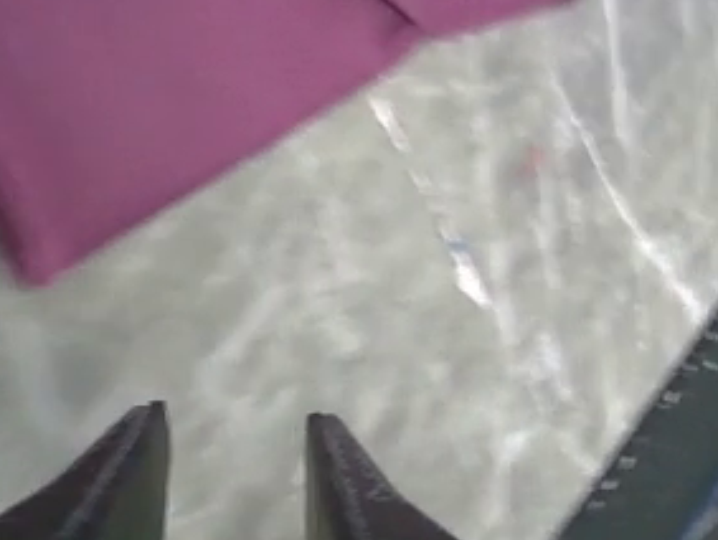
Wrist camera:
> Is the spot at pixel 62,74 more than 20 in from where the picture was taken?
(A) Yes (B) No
(B)
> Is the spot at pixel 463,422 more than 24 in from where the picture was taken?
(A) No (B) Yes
(A)
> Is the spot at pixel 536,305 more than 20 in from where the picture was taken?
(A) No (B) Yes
(A)
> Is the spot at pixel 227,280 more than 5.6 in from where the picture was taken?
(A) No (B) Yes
(B)
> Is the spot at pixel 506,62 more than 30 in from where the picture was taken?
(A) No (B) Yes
(A)
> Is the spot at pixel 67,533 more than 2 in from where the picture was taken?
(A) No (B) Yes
(B)
